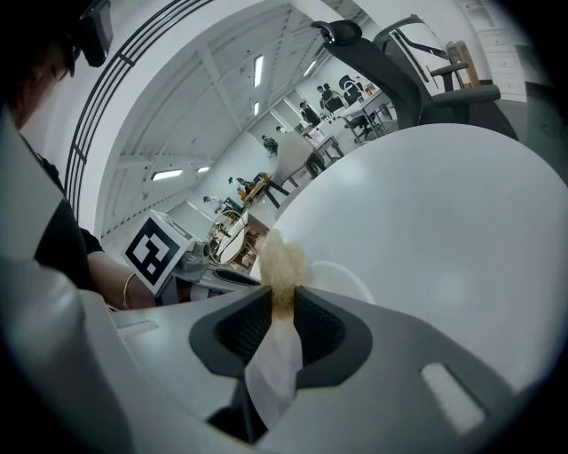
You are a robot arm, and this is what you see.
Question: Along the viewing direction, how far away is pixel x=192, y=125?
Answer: roughly 94.9 inches

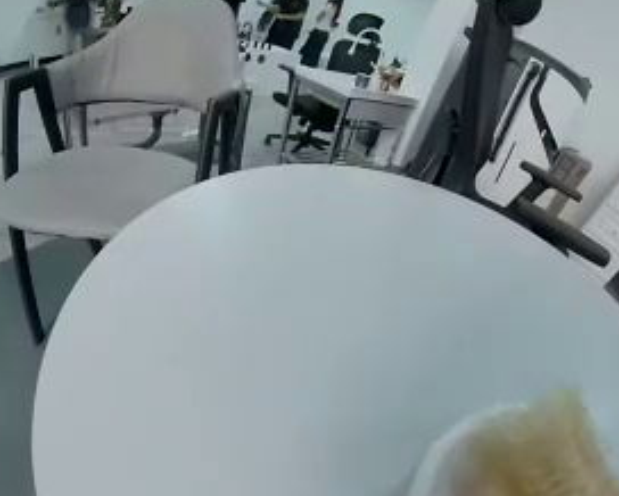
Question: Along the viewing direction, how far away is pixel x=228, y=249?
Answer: roughly 9.5 inches

